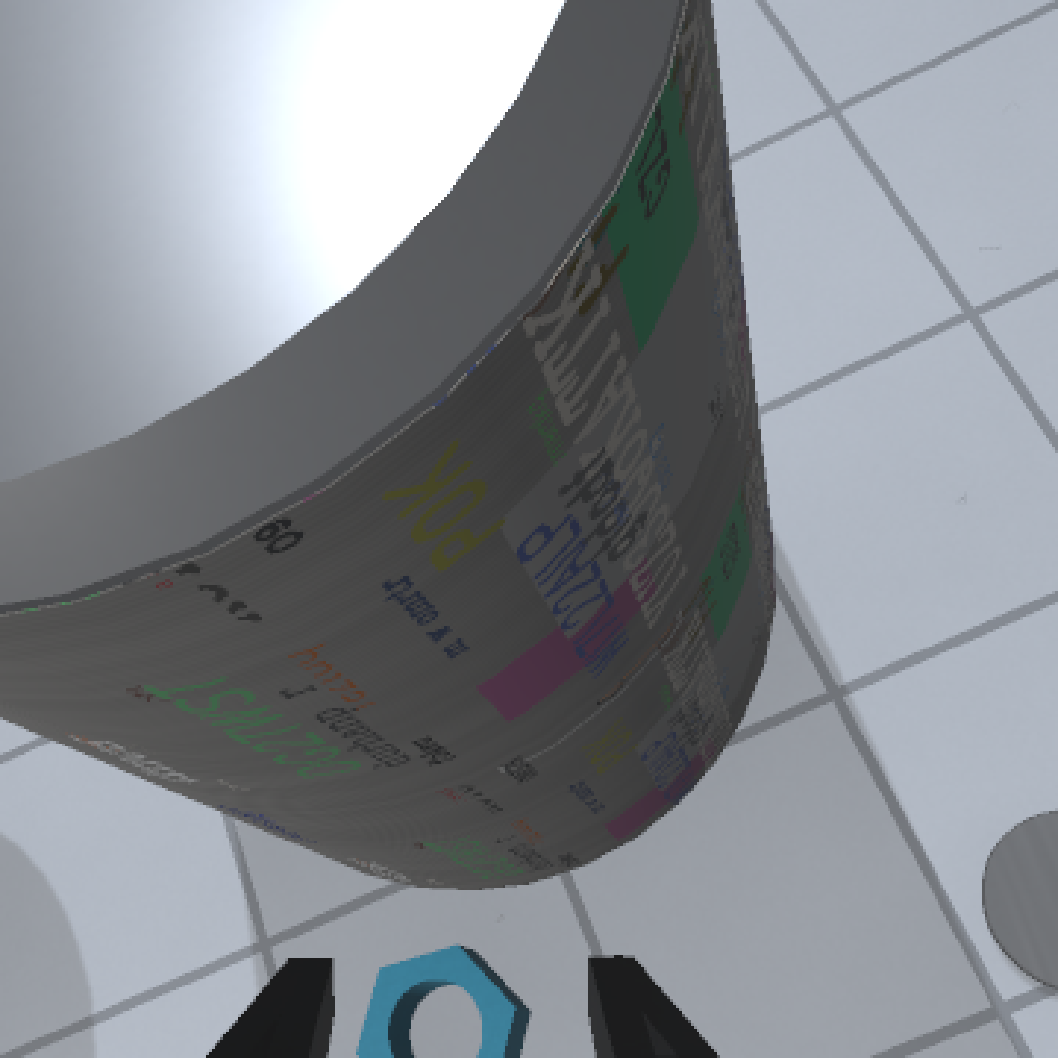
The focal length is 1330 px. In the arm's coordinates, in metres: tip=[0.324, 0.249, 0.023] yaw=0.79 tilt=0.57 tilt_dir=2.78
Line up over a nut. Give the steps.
Nut: at (421, 983)
Where the gripper would land: (494, 993)
Gap right in the image ≈ -0.008 m
Gap up in the image ≈ 0.001 m
Image right, in the arm's axes = (cos(yaw), sin(yaw)) = (cos(0.79), sin(0.79)) = (0.704, 0.710)
Image up, in the arm's axes = (-sin(yaw), cos(yaw)) = (-0.710, 0.704)
Move = gap right × image right + gap up × image up = -0.008 × (0.704, 0.710) + 0.001 × (-0.710, 0.704) = (-0.006, -0.005) m
New position = tip + move = (0.324, 0.249) + (-0.006, -0.005) = (0.318, 0.244) m
Distance to move = √((-0.006)² + (-0.005)²) = 0.008 m
Lined up already (within 0.02 m)? 0.008 < 0.02, so yes
